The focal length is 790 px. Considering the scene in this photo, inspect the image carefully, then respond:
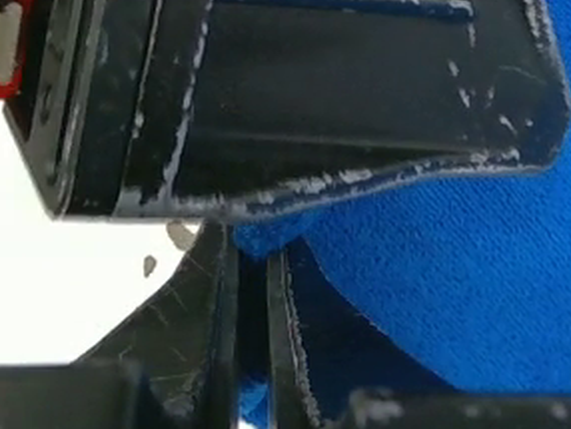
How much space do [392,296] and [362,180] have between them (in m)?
0.079

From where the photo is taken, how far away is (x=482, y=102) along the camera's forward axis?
0.111 metres

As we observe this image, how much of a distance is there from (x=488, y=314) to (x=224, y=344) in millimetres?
100

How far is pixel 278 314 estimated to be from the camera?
97 mm

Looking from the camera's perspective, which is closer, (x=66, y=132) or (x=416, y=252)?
(x=66, y=132)

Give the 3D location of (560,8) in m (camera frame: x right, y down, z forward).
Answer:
(0.055, -0.042, 0.157)

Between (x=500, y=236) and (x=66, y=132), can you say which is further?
(x=500, y=236)

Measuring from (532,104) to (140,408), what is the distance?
0.305ft

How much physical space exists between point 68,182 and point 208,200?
15 mm

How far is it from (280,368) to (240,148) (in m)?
0.025

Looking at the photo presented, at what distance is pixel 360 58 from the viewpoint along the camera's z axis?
0.318 feet

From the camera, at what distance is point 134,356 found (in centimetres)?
8.3

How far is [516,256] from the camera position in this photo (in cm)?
17.0

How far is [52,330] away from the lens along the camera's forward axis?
0.722ft

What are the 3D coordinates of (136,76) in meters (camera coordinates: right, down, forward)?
(-0.013, -0.012, 0.069)

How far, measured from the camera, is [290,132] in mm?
96

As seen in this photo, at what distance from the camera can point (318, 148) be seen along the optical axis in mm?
98

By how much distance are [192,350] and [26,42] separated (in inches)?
1.52

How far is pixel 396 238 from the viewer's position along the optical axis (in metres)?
0.170

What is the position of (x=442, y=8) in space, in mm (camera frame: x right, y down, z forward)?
(20, -26, 100)
